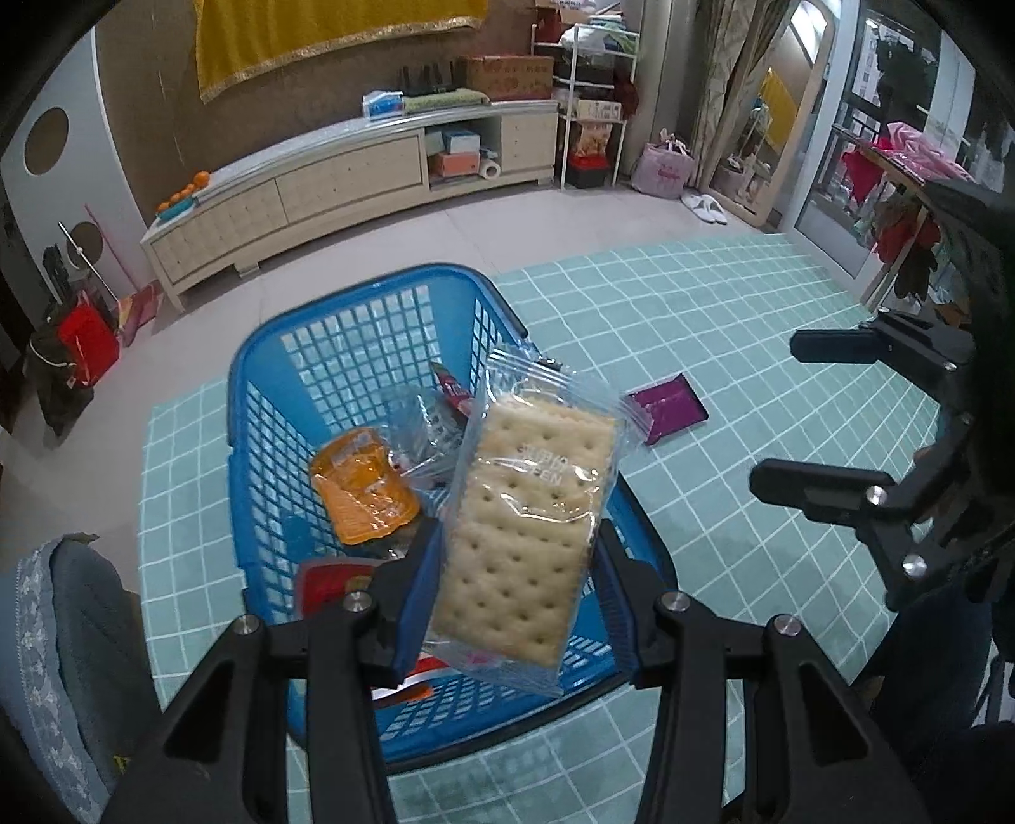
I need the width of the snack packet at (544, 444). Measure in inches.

1.7 inches

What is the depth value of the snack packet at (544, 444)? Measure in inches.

4.6 inches

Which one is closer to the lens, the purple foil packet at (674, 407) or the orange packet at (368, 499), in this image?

The orange packet

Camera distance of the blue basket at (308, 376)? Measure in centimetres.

25.5 centimetres

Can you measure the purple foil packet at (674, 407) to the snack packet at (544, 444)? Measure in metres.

0.260 metres

